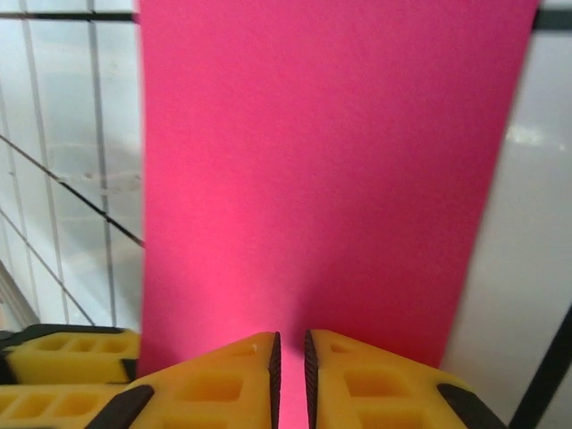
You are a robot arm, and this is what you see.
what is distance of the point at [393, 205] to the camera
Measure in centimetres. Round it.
8 centimetres
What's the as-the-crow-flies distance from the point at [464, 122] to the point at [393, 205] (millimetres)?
21 millimetres
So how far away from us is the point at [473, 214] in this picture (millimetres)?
70 millimetres
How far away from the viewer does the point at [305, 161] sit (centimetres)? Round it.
9 centimetres
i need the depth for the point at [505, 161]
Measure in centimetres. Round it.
7 centimetres
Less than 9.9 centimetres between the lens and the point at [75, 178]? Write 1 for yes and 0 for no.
0
